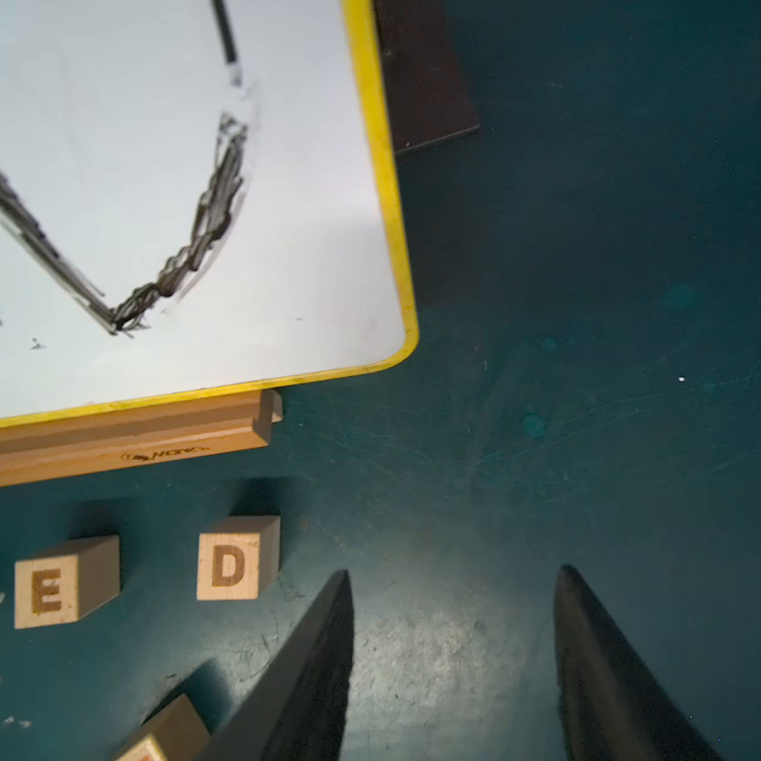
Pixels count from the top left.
Getting the TCP in line with the whiteboard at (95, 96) takes 8.1cm to the left and 9.5cm up.
Taken left-right from the claw, the wooden stand at (27, 453) is located 18.9cm to the left.
Moving straight along its axis, the tool tip reaches the level of the whiteboard after 4.5cm.
The approach depth from the fingertips to the wooden stand at (27, 453) is about 8.9cm.
